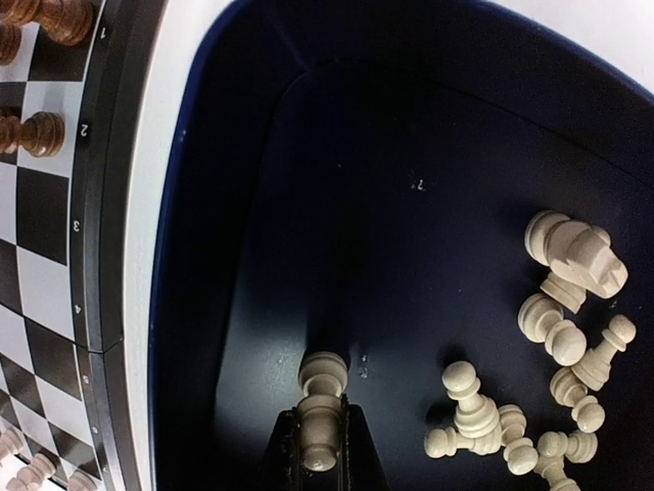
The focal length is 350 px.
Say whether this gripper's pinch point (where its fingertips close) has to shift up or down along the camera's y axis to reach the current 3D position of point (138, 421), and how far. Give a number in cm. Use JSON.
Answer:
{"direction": "down", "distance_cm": 3.0}

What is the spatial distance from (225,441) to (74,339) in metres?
0.075

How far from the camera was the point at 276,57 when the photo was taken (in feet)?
0.226

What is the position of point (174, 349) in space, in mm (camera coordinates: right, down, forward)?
(-29, 21, 64)

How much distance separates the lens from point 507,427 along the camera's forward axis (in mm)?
106

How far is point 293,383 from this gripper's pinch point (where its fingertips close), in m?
0.028

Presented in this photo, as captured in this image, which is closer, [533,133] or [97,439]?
[533,133]

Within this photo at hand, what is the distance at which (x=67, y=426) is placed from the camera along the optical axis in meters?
0.126

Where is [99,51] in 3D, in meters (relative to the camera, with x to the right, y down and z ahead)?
(-0.069, -0.061, 0.084)

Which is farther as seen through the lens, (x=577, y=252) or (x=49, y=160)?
(x=49, y=160)

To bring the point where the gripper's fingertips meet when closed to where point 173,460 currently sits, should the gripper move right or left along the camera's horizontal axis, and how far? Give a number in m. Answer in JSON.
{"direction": "left", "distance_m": 0.038}

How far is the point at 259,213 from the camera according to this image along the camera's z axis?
0.345 feet

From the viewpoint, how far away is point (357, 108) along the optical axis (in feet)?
0.312

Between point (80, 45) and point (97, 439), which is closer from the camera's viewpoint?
point (80, 45)

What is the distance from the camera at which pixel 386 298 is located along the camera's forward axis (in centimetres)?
10.8

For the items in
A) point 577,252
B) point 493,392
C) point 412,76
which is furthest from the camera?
point 493,392

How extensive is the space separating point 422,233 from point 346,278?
27 mm

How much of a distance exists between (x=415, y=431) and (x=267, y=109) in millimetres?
124

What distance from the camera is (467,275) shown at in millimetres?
104

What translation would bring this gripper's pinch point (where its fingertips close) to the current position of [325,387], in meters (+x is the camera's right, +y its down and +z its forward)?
(0.002, -0.009, 0.007)

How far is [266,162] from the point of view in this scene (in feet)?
0.331

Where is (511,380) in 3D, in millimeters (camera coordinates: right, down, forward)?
(71, 50, 111)

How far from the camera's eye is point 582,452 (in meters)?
0.101

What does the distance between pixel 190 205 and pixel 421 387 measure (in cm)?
10.1

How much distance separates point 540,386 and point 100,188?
172 millimetres

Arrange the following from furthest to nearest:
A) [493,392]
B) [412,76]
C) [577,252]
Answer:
[493,392]
[412,76]
[577,252]

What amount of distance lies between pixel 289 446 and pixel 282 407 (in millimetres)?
53
